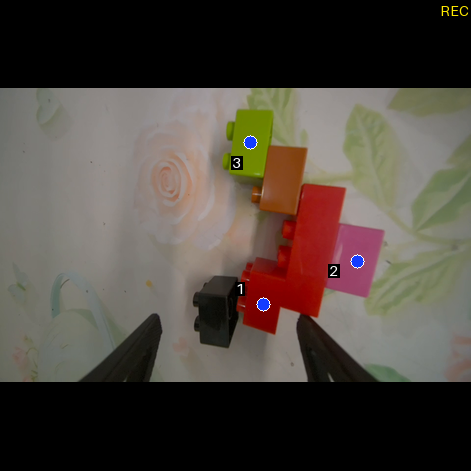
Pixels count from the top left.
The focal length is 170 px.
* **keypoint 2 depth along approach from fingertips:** 7mm
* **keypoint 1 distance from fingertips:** 22mm
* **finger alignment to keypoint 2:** right 65mm, up 36mm
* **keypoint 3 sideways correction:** right 11mm
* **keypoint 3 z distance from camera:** 93mm
